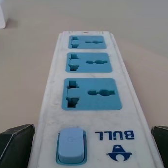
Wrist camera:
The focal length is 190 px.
In reality, the switch at (71, 146) is 0.01 m wide.
